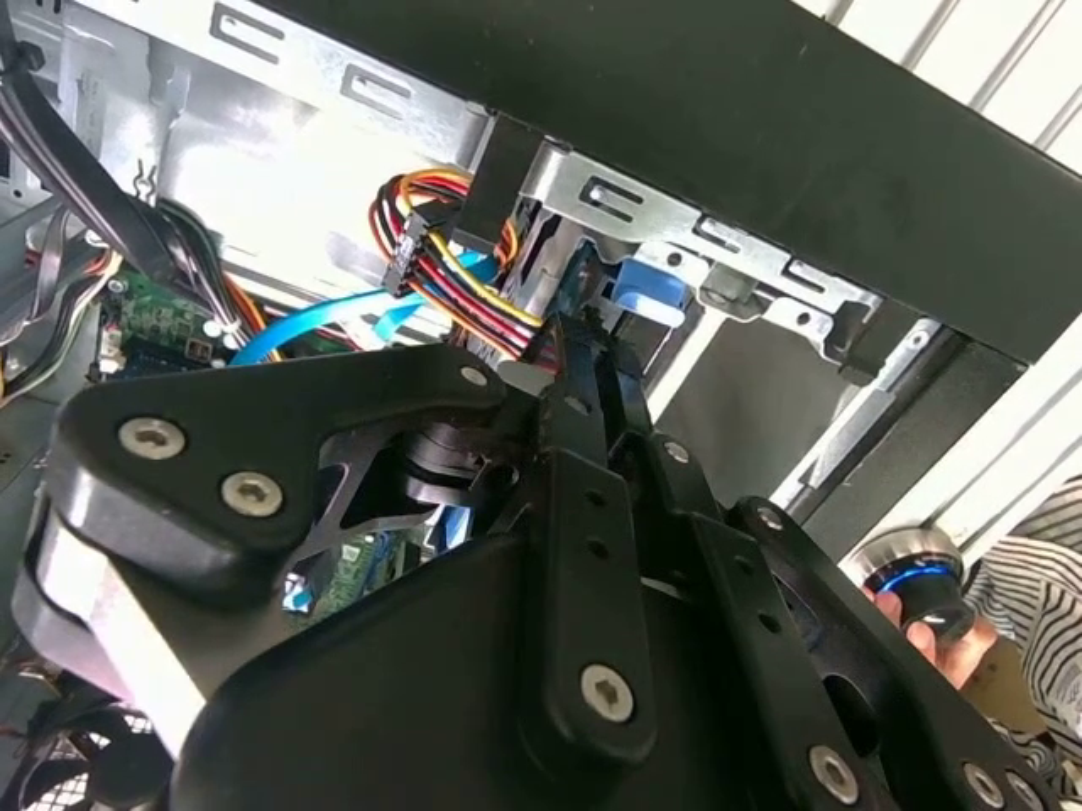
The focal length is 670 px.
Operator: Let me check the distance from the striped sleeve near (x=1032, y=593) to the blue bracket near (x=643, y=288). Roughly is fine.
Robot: 30 inches
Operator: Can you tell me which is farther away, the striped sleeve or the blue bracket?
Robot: the striped sleeve
